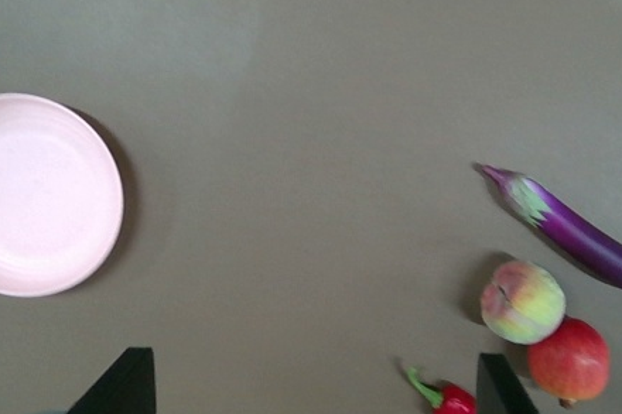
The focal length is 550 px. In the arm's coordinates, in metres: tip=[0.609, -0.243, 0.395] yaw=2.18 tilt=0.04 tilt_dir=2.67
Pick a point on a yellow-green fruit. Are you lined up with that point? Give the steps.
Yellow-green fruit: at (523, 301)
Going straight down, the gripper lands at: (326, 211)
Error right in the picture ≈ 0.180 m
Error up in the picture ≈ -0.078 m
Picture right, in the arm's axes = (cos(yaw), sin(yaw)) = (cos(2.18), sin(2.18)) = (-0.572, 0.820)
Picture up, in the arm's axes = (-sin(yaw), cos(yaw)) = (-0.820, -0.572)
Move = error right · picture right + error up · picture up = 0.180 · (-0.572, 0.820) + (-0.078) · (-0.820, -0.572) = (-0.039, 0.192) m
Goal = tip + move = (0.609, -0.243) + (-0.039, 0.192) = (0.570, -0.051) m
Length of the move = √((-0.039)² + 0.192²) = 0.196 m
Lined up (within 0.02 m)? 0.196 ≥ 0.02, so no
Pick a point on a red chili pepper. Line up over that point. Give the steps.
Red chili pepper: at (451, 403)
Going straight down, the gripper lands at: (326, 211)
Error right in the picture ≈ 0.123 m
Error up in the picture ≈ -0.196 m
Picture right, in the arm's axes = (cos(yaw), sin(yaw)) = (cos(2.18), sin(2.18)) = (-0.572, 0.820)
Picture up, in the arm's axes = (-sin(yaw), cos(yaw)) = (-0.820, -0.572)
Move = error right · picture right + error up · picture up = 0.123 · (-0.572, 0.820) + (-0.196) · (-0.820, -0.572) = (0.090, 0.213) m
Goal = tip + move = (0.609, -0.243) + (0.090, 0.213) = (0.699, -0.030) m
Length of the move = √(0.090² + 0.213²) = 0.231 m
Lined up before moving (within 0.02 m)? 0.231 ≥ 0.02, so no
